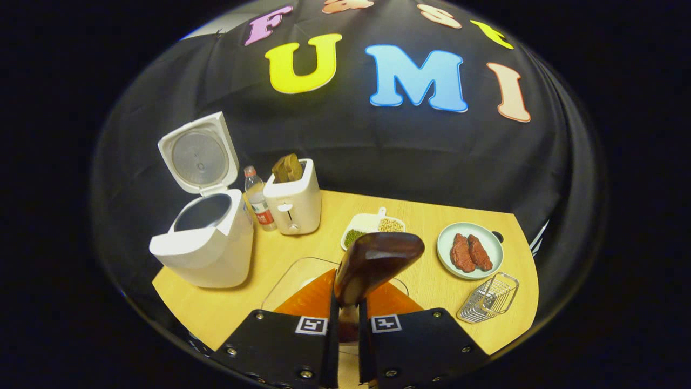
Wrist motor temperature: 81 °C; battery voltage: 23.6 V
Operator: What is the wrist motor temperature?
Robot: 81 °C
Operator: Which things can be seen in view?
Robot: There is a white appliance with its lid up, a bottle, a toaster, a small divided dish, a plate of meat-like food, a wire rack, a dark brown utensil and colourful letters.
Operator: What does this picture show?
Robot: A gripper works over a wooden table set with kitchen items, in front of a black cloth decorated with colourful letters.
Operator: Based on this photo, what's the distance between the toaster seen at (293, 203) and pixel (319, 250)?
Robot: 0.147 m.
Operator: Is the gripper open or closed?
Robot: The gripper is closed.
